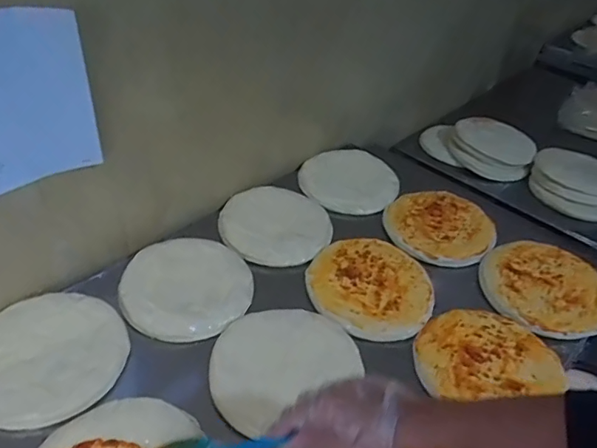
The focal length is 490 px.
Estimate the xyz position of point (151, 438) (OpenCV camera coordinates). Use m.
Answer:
(-0.167, 0.244, 0.561)

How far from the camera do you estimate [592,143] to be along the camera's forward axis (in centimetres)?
143.1

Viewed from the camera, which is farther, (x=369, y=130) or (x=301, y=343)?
(x=369, y=130)

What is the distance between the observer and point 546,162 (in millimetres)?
1221

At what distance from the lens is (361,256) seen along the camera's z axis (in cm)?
84.0

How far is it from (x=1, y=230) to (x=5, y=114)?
162 mm

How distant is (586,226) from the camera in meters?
1.105

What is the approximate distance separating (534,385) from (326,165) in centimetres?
55.8

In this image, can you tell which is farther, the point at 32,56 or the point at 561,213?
the point at 561,213

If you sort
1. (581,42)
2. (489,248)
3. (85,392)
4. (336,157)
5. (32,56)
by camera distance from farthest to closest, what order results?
(581,42)
(336,157)
(489,248)
(85,392)
(32,56)

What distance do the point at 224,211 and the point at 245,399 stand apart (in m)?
0.379

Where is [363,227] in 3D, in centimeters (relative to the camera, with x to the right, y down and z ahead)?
(12.8, 0.6, 96.2)

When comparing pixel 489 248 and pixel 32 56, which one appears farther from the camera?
pixel 489 248

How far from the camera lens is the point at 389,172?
40.80 inches

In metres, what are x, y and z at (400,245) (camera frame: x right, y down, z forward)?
(0.184, 0.038, 0.887)

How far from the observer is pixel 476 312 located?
0.764m

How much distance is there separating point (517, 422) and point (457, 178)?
85.2 centimetres

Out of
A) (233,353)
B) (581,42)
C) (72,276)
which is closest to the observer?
(233,353)

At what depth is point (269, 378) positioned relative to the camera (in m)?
0.680

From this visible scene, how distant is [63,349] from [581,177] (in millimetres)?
1134

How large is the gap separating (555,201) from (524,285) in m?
0.445

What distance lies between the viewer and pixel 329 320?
0.736 m

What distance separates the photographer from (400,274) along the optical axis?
0.813 meters
